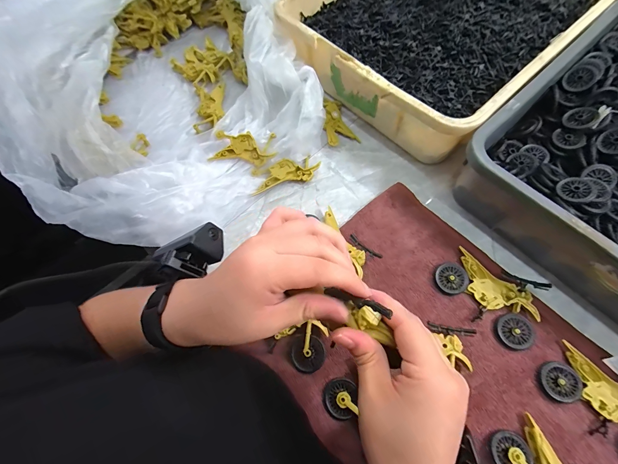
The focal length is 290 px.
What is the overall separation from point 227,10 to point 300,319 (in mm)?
586

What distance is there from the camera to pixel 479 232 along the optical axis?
0.383 m

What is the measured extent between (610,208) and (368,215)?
281 millimetres

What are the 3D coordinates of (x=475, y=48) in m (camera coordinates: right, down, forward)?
(0.253, -0.278, 0.438)

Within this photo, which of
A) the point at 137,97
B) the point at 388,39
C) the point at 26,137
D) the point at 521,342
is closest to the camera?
the point at 521,342

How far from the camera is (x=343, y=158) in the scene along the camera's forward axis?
439 mm

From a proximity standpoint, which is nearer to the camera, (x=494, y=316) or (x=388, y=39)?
(x=494, y=316)

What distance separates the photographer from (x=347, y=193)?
41.3 centimetres

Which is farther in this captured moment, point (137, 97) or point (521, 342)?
point (137, 97)

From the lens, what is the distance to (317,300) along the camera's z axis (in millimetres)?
192

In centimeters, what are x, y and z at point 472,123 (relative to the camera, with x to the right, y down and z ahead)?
(19.0, -12.5, 33.4)

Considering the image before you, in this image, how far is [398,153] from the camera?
43.6cm

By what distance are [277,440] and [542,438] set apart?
0.253m

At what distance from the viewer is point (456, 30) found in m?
0.454

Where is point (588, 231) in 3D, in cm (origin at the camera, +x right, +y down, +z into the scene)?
(26.8, 0.0, 27.7)

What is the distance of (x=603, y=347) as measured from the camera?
32.0cm

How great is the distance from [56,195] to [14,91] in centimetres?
14.6

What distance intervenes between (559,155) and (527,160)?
0.046 metres

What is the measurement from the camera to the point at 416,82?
435 millimetres

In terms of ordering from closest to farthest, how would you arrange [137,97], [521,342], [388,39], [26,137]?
1. [521,342]
2. [26,137]
3. [388,39]
4. [137,97]

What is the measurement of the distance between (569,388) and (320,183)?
362 millimetres

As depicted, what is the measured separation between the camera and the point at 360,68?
374 millimetres

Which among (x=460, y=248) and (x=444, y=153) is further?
(x=444, y=153)
